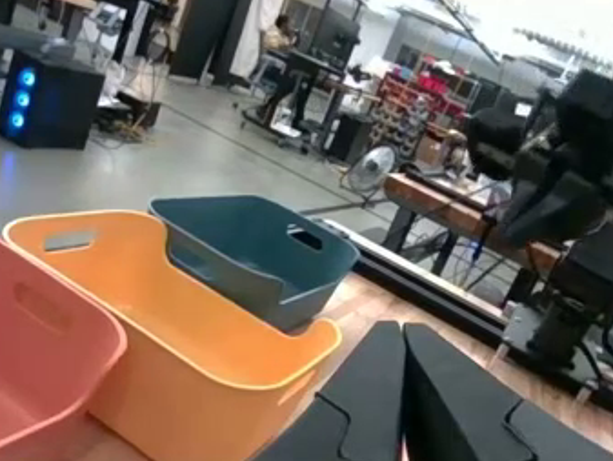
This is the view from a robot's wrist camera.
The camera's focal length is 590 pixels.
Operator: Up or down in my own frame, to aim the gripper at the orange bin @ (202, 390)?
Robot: Down
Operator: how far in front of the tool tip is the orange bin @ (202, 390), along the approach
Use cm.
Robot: ~16.3 cm
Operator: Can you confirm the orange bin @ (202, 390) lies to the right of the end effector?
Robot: No
